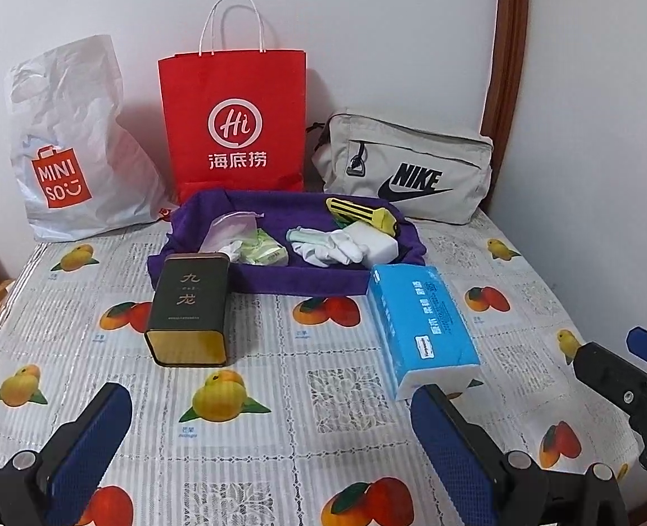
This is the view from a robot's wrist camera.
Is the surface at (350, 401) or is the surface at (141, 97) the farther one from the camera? surface at (141, 97)
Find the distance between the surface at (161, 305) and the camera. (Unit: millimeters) 317
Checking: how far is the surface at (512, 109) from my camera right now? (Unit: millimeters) 685
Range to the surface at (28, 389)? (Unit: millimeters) 261
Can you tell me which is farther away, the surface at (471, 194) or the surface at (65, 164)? surface at (471, 194)
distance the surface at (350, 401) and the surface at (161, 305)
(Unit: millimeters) 215
